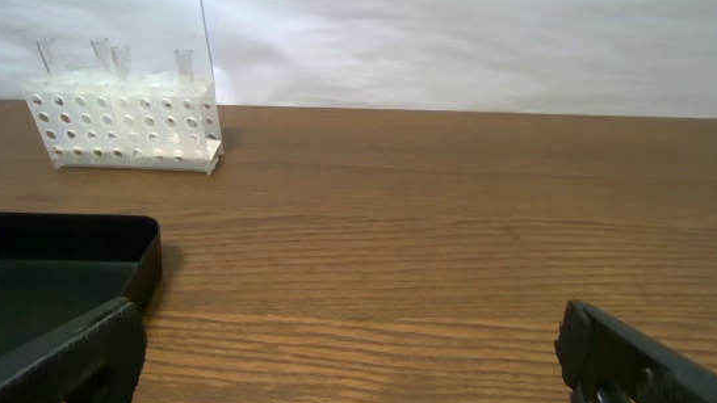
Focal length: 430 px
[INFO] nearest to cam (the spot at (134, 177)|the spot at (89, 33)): The spot at (134, 177)
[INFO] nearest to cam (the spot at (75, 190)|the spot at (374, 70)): The spot at (75, 190)
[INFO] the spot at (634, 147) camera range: 0.554 metres
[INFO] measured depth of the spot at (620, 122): 0.614 metres
